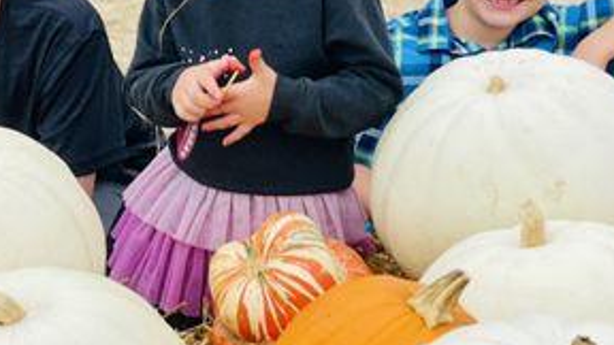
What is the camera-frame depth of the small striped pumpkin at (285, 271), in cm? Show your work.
Edges: (214, 323), (320, 228)
Physical size across the view ~ 27.8 cm
Apparent size = sqrt((320 - 214)**2 + (323 - 228)**2) = 142 px
Focal length ~ 1410 px
Depth = focal length * physical size / apparent size = 1410 * 27.8 / 142 = 276.0 cm
